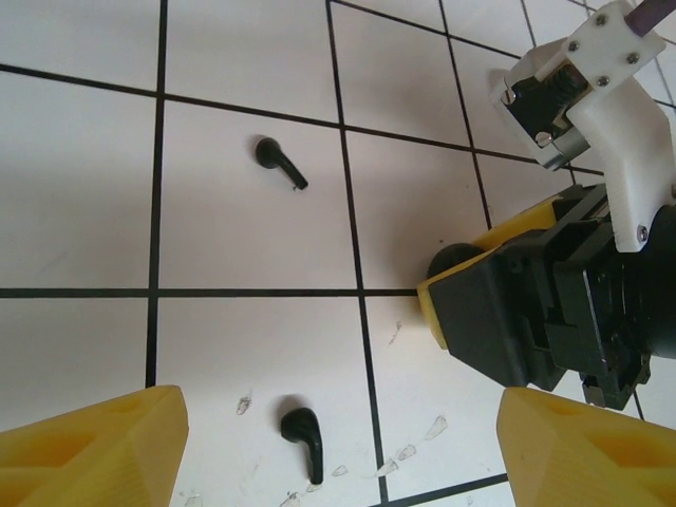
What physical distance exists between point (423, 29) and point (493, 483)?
0.302 metres

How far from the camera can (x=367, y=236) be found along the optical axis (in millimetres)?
231

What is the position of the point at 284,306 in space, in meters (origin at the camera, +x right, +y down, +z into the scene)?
(-0.024, 0.024, 0.199)

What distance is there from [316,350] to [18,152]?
0.154m

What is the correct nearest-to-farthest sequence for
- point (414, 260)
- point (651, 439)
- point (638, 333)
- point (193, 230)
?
point (651, 439)
point (638, 333)
point (193, 230)
point (414, 260)

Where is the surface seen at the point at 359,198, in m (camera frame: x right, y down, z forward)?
(0.013, -0.033, 0.236)

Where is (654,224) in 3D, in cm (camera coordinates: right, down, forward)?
(11.0, -1.1, 14.3)

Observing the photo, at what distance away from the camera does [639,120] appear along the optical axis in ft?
0.464

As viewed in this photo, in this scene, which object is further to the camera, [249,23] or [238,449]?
[249,23]

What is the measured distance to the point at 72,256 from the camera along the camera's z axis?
0.554ft

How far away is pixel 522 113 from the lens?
14.5 cm

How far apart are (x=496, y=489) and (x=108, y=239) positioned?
225 millimetres

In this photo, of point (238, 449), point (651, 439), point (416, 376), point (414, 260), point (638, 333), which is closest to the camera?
point (651, 439)

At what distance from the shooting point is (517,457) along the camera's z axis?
7.6cm

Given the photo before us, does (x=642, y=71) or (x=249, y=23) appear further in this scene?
(x=642, y=71)

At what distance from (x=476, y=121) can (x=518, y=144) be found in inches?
1.52

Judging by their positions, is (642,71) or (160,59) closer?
(160,59)

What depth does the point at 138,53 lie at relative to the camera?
0.208 metres

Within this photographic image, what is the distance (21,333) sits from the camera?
15.5cm

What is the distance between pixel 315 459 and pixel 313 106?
186 millimetres

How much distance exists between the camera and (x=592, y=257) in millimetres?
133

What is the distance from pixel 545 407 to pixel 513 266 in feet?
0.287

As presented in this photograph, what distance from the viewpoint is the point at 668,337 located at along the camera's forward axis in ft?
0.460
